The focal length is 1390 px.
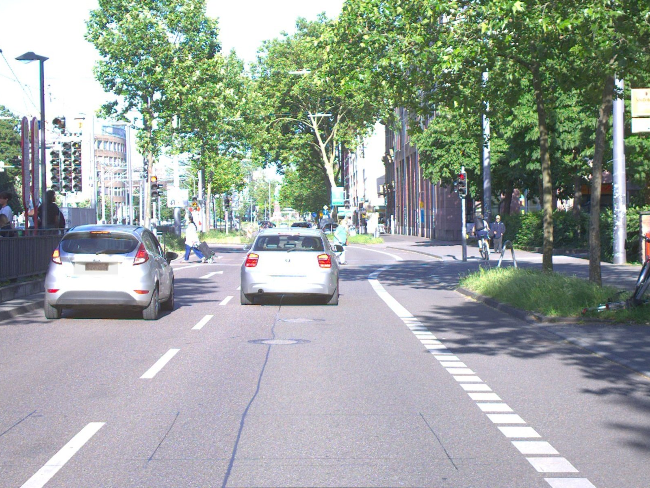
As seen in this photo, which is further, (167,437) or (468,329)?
(468,329)

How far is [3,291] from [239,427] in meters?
12.7

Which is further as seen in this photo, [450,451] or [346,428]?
[346,428]

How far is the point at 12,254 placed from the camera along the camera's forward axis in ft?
77.0

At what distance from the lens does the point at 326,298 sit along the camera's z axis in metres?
24.9

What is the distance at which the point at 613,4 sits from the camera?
72.7 feet

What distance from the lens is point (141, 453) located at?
9398 mm

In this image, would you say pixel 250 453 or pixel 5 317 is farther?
pixel 5 317

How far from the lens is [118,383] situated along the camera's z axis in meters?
13.4

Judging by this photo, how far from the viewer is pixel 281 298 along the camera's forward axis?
2503cm

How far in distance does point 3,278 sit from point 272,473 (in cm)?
1500

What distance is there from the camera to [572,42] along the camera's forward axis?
2619 cm

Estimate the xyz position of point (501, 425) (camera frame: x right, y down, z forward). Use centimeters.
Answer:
(136, 139, 1074)

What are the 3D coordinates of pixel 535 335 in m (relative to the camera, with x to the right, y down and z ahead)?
(2.93, 1.26, 19.41)

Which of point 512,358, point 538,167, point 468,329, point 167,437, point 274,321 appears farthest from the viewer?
point 538,167

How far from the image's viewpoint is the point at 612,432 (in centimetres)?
1040

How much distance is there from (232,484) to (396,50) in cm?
2092

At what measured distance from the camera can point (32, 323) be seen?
20645 millimetres

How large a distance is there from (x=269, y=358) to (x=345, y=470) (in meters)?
7.14

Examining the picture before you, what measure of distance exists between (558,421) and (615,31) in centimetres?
1643

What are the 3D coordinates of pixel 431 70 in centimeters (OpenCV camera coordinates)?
(210, -339, 2748)

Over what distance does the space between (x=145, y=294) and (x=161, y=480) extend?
39.6 feet

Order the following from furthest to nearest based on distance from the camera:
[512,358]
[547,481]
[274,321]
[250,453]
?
[274,321]
[512,358]
[250,453]
[547,481]
